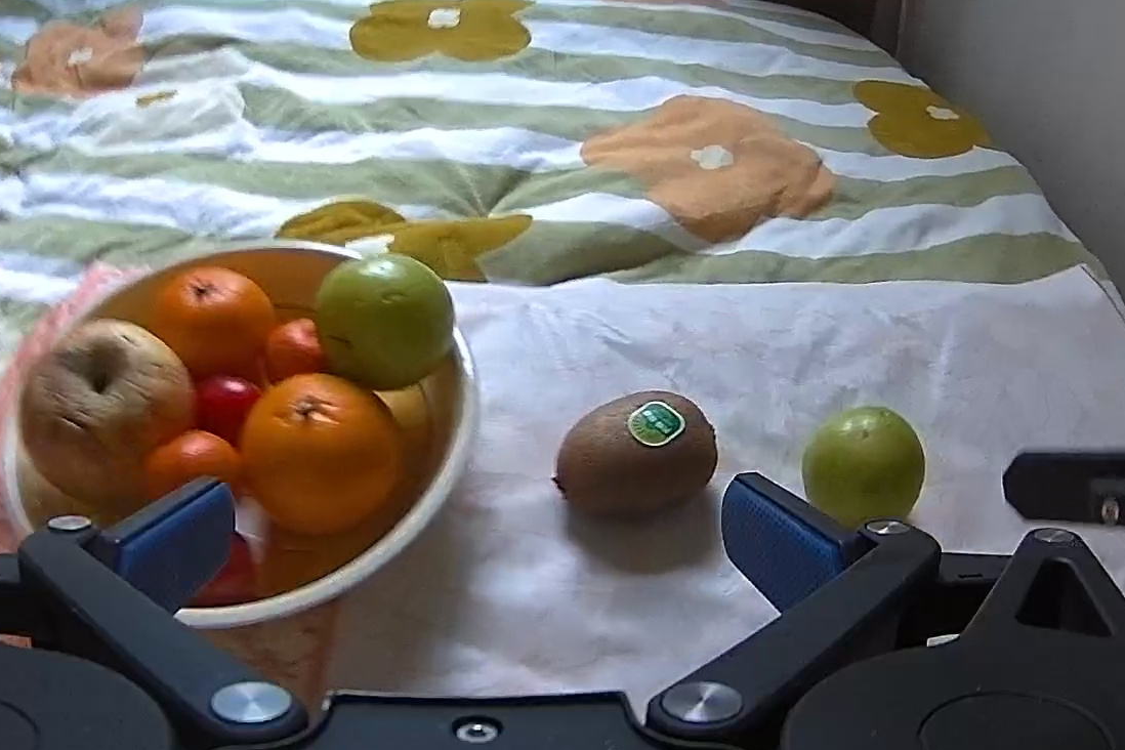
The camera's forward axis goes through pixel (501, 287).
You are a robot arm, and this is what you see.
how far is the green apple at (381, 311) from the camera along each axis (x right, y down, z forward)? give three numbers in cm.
-3.5, 0.1, 27.9
